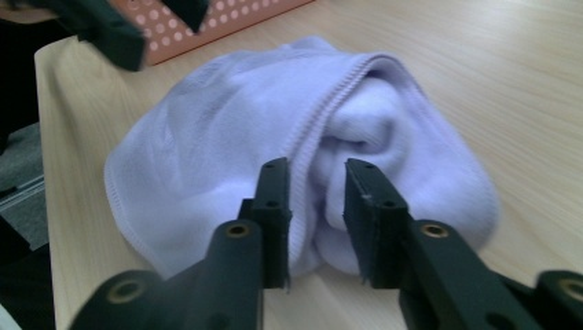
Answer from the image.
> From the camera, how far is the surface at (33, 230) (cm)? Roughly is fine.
105
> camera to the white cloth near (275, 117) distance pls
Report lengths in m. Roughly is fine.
0.14
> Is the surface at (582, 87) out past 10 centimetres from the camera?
yes
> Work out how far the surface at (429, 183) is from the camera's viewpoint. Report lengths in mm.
127
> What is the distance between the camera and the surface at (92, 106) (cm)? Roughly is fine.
32
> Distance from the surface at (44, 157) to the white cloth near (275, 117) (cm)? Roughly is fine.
25
